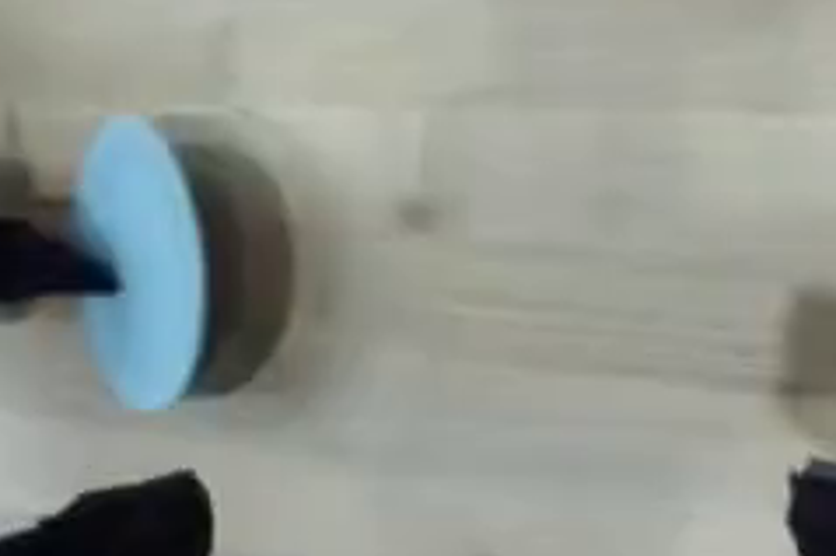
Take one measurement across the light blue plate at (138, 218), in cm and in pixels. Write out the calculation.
True size ~ 11.7 cm
Opposite edges: (131, 119), (153, 412)
Size in pixels = sqrt((153 - 131)**2 + (412 - 119)**2) = 294 px
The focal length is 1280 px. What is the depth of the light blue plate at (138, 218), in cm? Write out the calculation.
Depth = focal length * true size / size in pixels = 1280 * 11.7 / 294 = 50.9 cm
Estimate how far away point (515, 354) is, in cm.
45.8
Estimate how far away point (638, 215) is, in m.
0.43
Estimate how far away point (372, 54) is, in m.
0.47
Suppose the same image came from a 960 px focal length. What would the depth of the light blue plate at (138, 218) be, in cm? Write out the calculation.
Depth = focal length * true size / size in pixels = 960 * 11.7 / 294 = 38.2 cm
